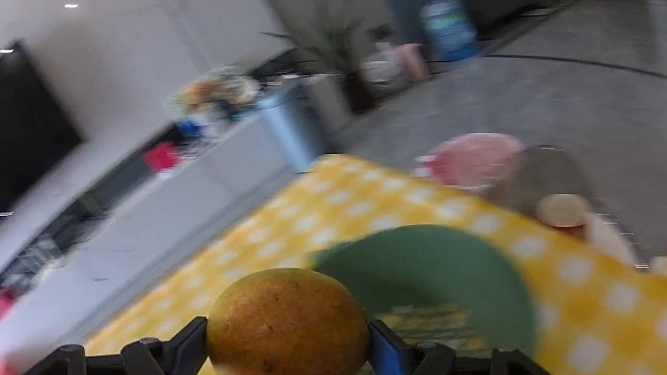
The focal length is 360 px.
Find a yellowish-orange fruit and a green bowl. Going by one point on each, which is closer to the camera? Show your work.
Yellowish-orange fruit: pixel (287, 342), depth ≈ 10.6 cm
Green bowl: pixel (435, 267), depth ≈ 27.1 cm
Comparison: 10.6 < 27.1
Answer: yellowish-orange fruit
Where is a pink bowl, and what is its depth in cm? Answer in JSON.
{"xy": [471, 163], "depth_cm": 78.4}
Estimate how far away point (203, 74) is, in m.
1.732
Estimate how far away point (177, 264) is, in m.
1.612
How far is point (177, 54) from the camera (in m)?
1.638
